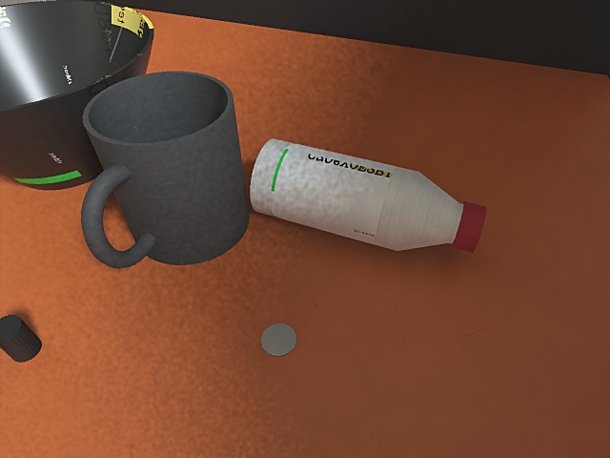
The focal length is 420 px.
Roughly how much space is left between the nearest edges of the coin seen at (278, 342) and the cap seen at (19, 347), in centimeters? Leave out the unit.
12
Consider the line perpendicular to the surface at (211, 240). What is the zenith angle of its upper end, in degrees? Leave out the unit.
90
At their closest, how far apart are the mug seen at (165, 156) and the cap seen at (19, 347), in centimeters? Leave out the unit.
5
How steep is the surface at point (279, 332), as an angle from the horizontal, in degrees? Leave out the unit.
0
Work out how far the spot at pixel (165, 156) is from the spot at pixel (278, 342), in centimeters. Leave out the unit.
12
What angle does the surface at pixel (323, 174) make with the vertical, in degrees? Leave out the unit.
64
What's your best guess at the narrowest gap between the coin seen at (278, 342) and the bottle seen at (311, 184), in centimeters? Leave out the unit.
7
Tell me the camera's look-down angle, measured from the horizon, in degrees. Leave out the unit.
46
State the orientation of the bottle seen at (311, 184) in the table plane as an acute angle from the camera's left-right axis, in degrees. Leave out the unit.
22
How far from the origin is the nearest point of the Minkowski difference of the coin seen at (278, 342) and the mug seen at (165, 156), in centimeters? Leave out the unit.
7
